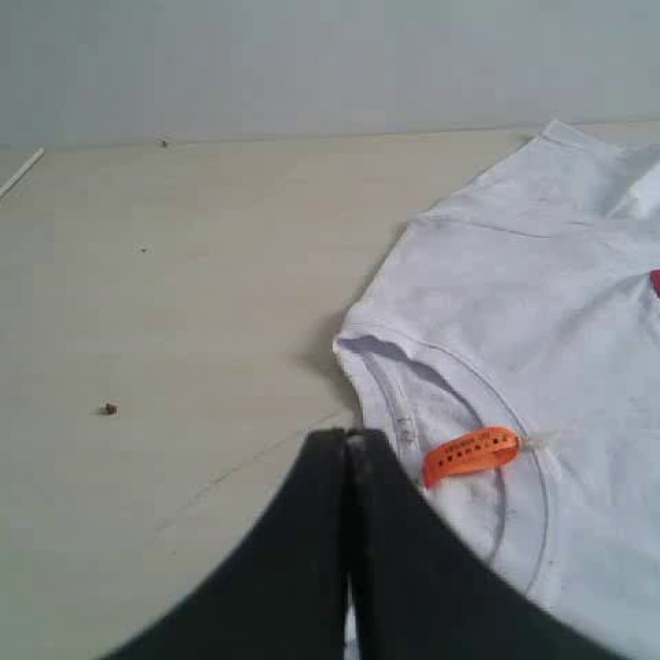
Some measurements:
how far till the fingertips are even with the glossy orange neck tag at pixel (488, 447)
179 millimetres.

how far till the fingertips are even with the T-shirt at pixel (580, 299)
306 millimetres.

To get my fingers lined up with the glossy orange neck tag at pixel (488, 447), which way and how far do I move sideways?
Right 70 millimetres.

What lateral correction lines the TCP up with the T-shirt at pixel (580, 299)?
Right 153 millimetres.

